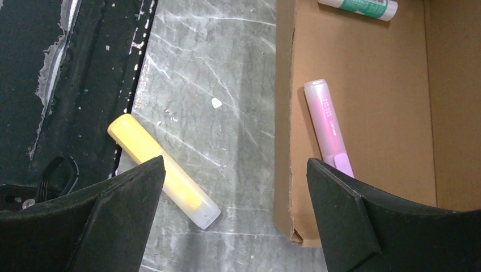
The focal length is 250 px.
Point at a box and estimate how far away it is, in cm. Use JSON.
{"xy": [398, 66], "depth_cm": 26.8}
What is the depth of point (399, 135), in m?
0.259
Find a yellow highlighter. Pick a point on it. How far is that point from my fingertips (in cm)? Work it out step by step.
Where the fingertips would meet: pixel (235, 165), depth ≈ 14.9 cm
Yellow highlighter: pixel (126, 130), depth ≈ 20.1 cm
Forward = object depth - fingertip depth = 20.1 - 14.9 = 5.2 cm
Right of the fingertips ≈ -9.2 cm
Down from the fingertips ≈ -2.2 cm
Straight-line distance = sqrt(forward^2 + right^2 + down^2) = sqrt(5.2^2 + (-9.2)^2 + (-2.2)^2) = 10.8 cm
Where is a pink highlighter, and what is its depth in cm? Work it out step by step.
Location: (316, 89)
Edge pixels: (316, 134), (339, 127)
Span in the image = sqrt((339 - 316)^2 + (134 - 127)^2) = 24 px
Physical span ≈ 2.3 cm
Depth = focal length * physical span / span in the image = 250 * 2.3 / 24 = 24.0 cm
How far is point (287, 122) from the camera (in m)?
0.210
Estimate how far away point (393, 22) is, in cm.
27.4
